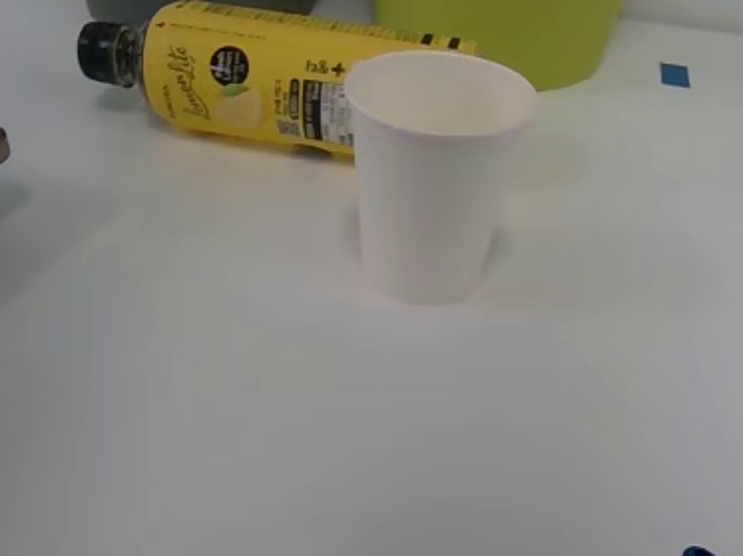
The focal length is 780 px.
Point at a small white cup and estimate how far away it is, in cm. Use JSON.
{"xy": [433, 154], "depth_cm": 26.8}
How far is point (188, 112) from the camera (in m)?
0.395
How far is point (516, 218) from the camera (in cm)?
38.1
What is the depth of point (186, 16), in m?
0.381
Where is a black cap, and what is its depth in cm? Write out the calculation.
Position in the image: (96, 52)
Edge pixels: (105, 22), (105, 82)
Apparent size = 82 − 22 = 60 px
True size ≈ 3.0 cm
Distance = focal length × true size / apparent size = 780 × 3.0 / 60 = 39.0 cm
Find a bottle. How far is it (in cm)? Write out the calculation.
Position in the image: (190, 64)
Edge pixels: (262, 139), (280, 15)
Apparent size = √((280 − 262)² + (139 − 15)²) = 125 px
True size ≈ 6.0 cm
Distance = focal length × true size / apparent size = 780 × 6.0 / 125 = 37.4 cm
